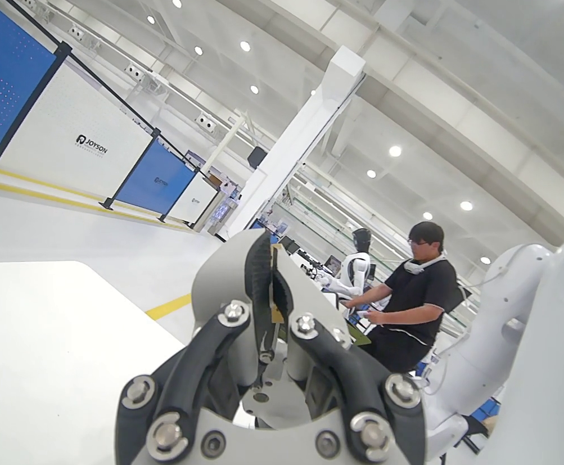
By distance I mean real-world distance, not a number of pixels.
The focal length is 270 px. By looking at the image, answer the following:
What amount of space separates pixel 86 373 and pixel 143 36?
393.24 inches

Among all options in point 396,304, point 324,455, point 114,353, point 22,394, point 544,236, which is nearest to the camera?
point 324,455

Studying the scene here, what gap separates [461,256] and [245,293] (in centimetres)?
902.6

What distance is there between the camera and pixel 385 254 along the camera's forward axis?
7358 mm

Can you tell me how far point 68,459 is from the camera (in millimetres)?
262

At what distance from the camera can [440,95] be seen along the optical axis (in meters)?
5.926

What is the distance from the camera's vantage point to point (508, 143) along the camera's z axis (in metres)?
5.808

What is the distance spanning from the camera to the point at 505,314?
48.8cm

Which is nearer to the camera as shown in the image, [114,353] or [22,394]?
[22,394]

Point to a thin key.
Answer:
(276, 315)

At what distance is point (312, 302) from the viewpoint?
0.121 m

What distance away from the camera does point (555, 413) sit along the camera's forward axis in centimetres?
25.0

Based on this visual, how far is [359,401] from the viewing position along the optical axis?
76mm

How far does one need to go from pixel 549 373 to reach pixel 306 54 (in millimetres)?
7703

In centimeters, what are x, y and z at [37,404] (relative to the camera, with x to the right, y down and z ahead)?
(-30.3, 21.1, 29.0)

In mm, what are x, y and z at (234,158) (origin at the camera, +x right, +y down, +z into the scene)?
(-1320, -2044, 7651)

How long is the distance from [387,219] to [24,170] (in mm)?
7575

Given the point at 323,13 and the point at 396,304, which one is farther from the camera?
the point at 323,13
